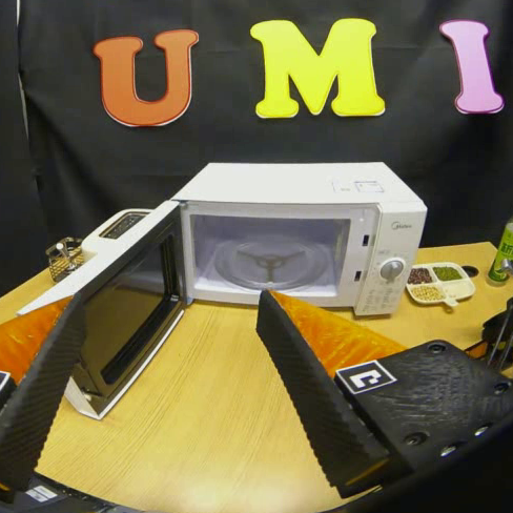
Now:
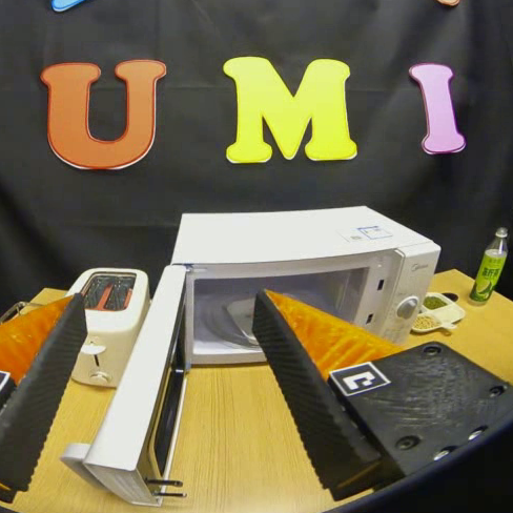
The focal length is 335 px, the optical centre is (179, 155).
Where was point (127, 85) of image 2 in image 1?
[166, 53]
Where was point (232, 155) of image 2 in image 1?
[261, 110]
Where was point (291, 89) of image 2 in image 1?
[316, 49]
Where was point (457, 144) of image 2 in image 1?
[495, 104]
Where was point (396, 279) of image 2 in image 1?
[377, 235]
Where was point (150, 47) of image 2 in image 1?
[184, 18]
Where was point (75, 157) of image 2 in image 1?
[125, 116]
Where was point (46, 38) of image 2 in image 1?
[95, 17]
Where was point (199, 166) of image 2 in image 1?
[232, 122]
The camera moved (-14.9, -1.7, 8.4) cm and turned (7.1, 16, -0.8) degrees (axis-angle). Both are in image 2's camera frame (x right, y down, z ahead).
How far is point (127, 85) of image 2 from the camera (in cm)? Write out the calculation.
Same point in image 1: (166, 53)
Lens distortion: too large to triangulate
Depth by eye ≈ 75.8 cm
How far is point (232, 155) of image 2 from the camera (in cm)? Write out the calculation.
Same point in image 1: (261, 110)
Lens distortion: too large to triangulate
Depth by eye ≈ 77.1 cm
